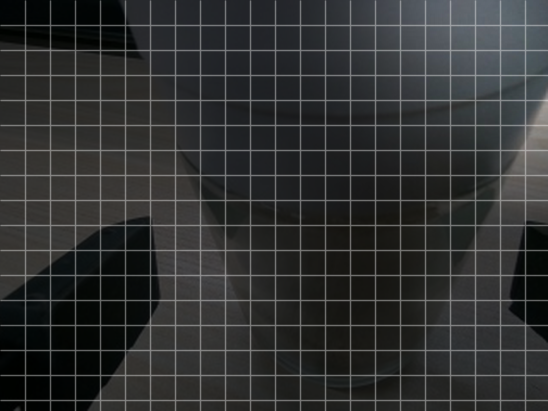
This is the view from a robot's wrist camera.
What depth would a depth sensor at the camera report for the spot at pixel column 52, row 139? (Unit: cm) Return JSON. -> {"estimate_cm": 23.4}
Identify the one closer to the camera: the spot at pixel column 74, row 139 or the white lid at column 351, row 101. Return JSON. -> {"estimate": "white lid at column 351, row 101"}
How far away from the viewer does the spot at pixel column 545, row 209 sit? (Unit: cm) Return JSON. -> {"estimate_cm": 16.4}
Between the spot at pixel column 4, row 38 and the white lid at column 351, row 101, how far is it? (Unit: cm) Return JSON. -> {"estimate_cm": 39.6}
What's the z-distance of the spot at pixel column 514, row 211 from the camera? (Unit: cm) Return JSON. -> {"estimate_cm": 16.6}
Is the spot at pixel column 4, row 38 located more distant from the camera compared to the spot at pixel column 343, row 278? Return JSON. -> {"estimate": true}
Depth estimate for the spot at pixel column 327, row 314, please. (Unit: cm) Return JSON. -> {"estimate_cm": 8.9}
